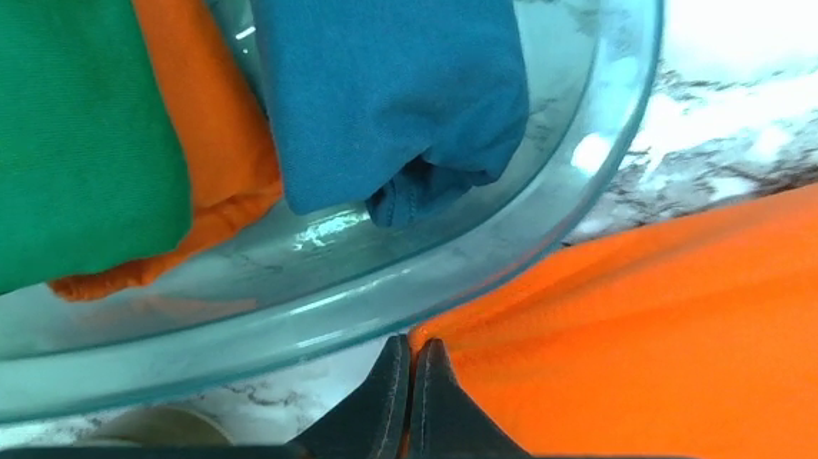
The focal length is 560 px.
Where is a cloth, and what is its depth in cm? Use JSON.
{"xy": [396, 87], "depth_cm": 14.3}
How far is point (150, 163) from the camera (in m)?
0.137
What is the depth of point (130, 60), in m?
0.137
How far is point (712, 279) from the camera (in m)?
0.207
